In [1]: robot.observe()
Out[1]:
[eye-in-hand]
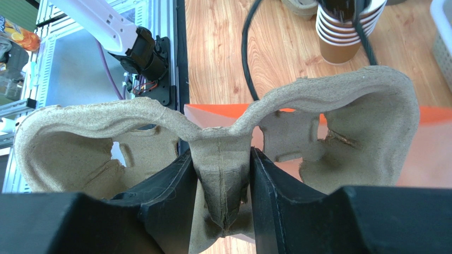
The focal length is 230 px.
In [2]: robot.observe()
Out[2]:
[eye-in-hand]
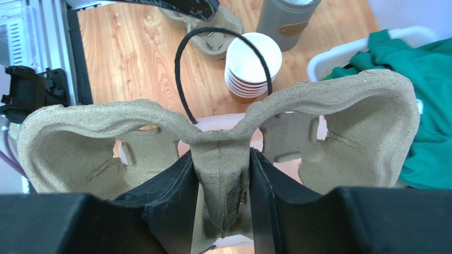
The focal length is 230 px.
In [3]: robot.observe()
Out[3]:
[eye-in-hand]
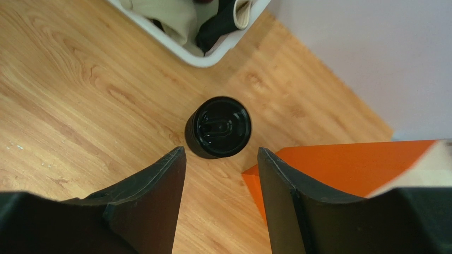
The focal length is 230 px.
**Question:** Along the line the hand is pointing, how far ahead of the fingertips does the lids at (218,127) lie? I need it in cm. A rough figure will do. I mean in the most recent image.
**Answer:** That'd be 14 cm.

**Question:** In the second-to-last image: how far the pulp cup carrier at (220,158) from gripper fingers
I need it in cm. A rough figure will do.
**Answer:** That's about 4 cm.

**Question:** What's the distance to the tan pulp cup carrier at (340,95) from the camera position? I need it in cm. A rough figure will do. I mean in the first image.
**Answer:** Depth: 10 cm.

